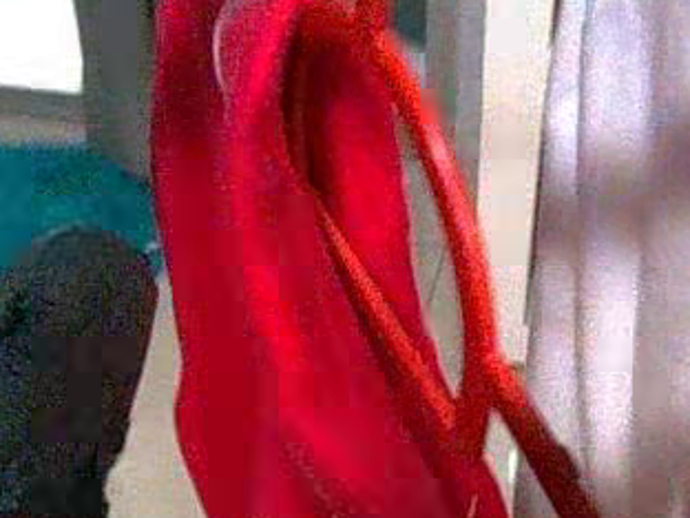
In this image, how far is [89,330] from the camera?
86 millimetres

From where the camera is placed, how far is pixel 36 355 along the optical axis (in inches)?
3.02

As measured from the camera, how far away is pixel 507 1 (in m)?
0.763

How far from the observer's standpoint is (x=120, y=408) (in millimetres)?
93

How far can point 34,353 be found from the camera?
77 mm

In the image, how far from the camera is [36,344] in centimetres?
7.7

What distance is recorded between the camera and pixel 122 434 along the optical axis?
9.5cm

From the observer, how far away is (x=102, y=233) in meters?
0.098
